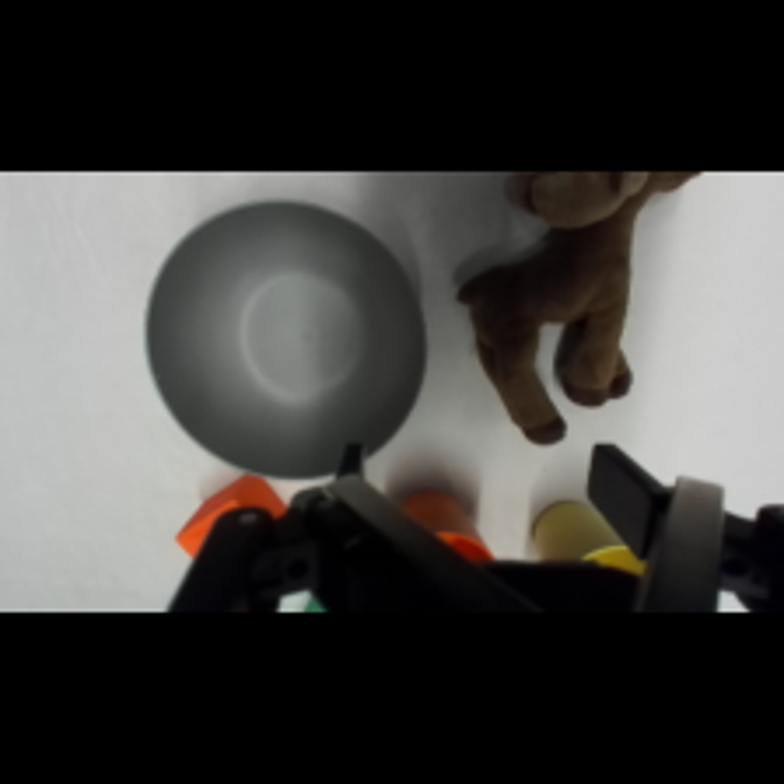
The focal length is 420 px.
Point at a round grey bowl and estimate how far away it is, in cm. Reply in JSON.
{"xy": [281, 337], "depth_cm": 31.9}
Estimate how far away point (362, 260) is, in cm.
28.6
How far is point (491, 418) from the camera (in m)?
0.340
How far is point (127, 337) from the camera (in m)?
0.319
